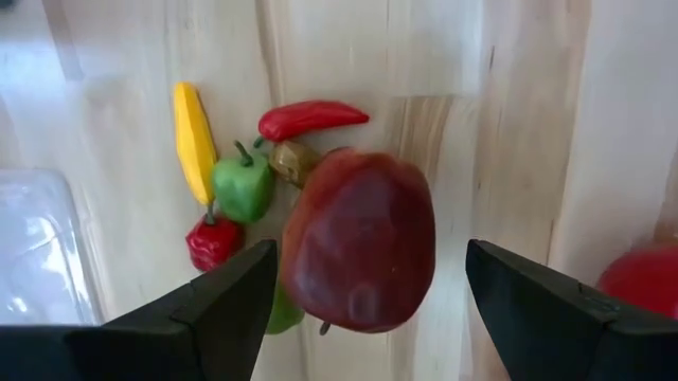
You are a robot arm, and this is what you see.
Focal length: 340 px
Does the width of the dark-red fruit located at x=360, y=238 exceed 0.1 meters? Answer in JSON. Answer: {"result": false}
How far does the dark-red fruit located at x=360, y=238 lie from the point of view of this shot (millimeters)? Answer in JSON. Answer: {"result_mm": 127}
